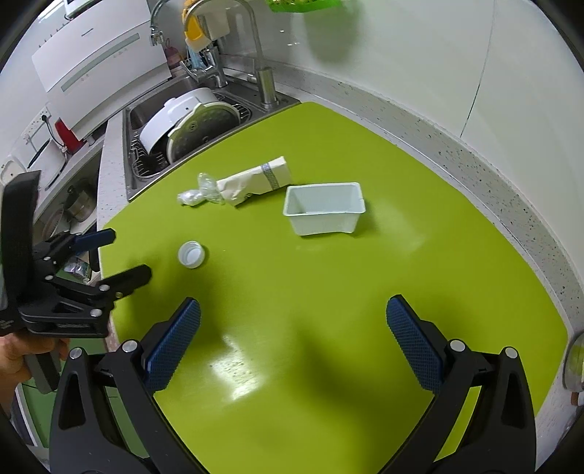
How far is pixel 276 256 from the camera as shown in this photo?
245 mm

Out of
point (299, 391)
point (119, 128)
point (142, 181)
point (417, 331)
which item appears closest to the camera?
point (417, 331)

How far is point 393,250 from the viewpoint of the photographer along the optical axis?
0.23m

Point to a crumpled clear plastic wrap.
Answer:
(199, 195)

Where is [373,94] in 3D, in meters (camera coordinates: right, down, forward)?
(0.140, -0.243, 0.312)

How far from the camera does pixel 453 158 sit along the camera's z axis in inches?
10.20

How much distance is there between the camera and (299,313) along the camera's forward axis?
0.690 ft

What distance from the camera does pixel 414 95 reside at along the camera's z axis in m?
0.26

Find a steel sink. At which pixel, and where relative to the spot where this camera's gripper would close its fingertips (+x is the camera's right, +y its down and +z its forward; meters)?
(141,112), offset (-0.652, -0.566, 0.566)

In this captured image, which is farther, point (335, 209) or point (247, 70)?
point (247, 70)

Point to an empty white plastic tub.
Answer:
[323, 207]

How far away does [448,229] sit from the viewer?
0.24 metres

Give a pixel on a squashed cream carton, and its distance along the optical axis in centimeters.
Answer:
(256, 180), 24.9 centimeters

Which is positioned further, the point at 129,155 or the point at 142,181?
the point at 129,155

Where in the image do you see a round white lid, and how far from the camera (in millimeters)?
(191,254), 254 millimeters

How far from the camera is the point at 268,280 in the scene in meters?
0.23

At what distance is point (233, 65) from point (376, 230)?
2.522ft

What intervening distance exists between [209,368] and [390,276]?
211 millimetres

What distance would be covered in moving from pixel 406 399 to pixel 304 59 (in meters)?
0.60

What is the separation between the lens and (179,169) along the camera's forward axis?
0.34m

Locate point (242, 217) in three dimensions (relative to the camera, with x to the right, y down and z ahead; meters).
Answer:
(-0.062, -0.023, 0.276)

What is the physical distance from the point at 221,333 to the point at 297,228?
136 millimetres
